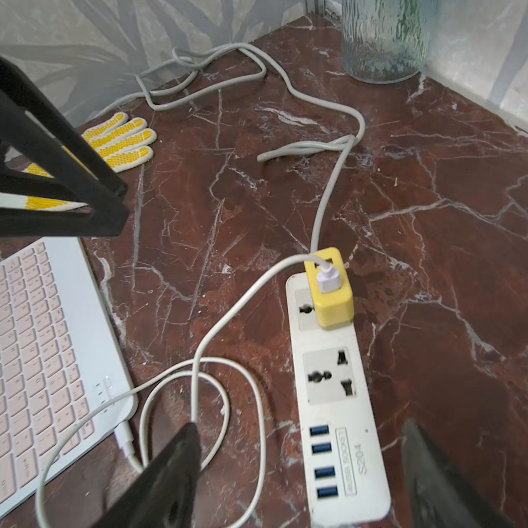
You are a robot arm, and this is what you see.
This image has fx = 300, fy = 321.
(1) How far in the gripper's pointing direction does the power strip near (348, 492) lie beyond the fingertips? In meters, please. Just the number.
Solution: 0.040
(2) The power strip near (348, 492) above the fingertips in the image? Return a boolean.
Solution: false
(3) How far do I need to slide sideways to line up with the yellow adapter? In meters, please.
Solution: right 0.021
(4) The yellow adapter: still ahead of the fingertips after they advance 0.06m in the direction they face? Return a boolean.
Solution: true
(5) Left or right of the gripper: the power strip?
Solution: right
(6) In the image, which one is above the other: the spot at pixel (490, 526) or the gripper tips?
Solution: the gripper tips
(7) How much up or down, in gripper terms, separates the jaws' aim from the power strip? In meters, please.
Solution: down 0.103
